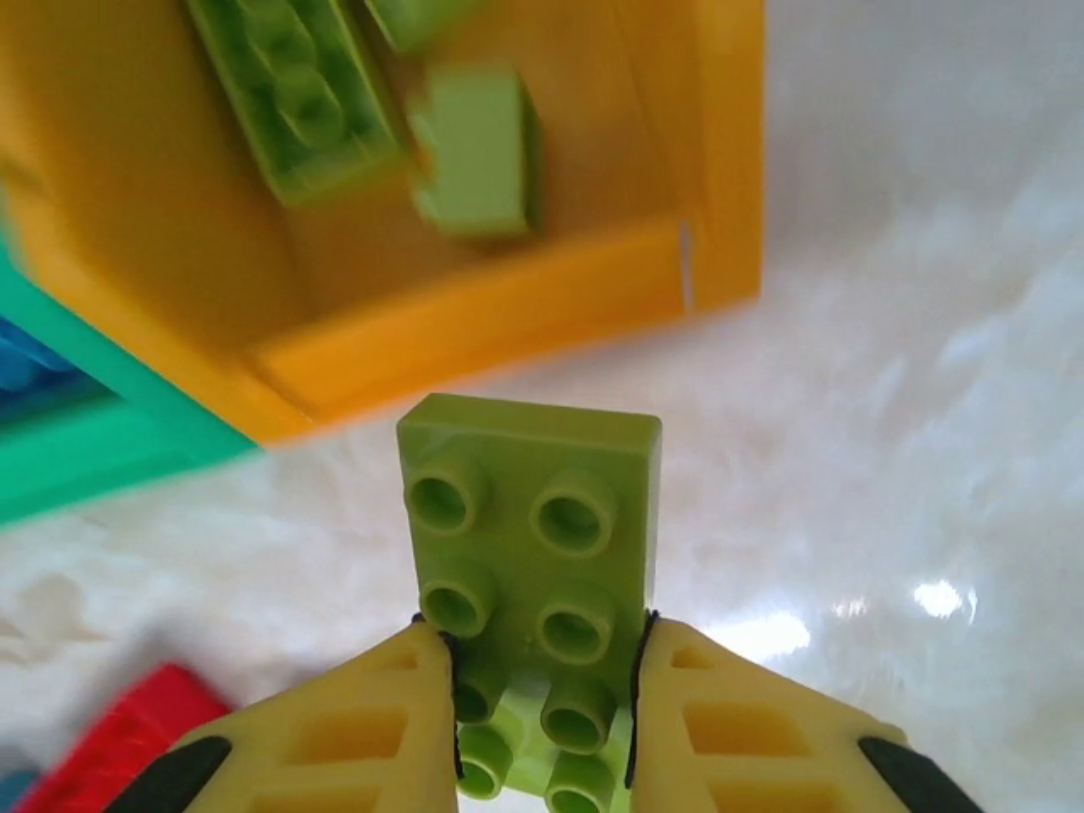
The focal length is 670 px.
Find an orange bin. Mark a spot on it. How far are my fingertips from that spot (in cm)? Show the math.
Where the fingertips would meet: at (546, 665), depth ≈ 9.3 cm
Orange bin: at (295, 317), depth ≈ 17.0 cm
Ahead = object depth − fingertip depth = 17.0 − 9.3 = 7.7 cm
Right of the fingertips ≈ -6.4 cm
Down from the fingertips ≈ -6.0 cm
Total distance = √(ahead² + right² + down²) = √(7.7² + (-6.4)² + (-6.0)²) = 11.7 cm
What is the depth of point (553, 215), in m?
0.17
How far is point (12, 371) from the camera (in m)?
0.18
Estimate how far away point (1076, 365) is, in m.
0.16
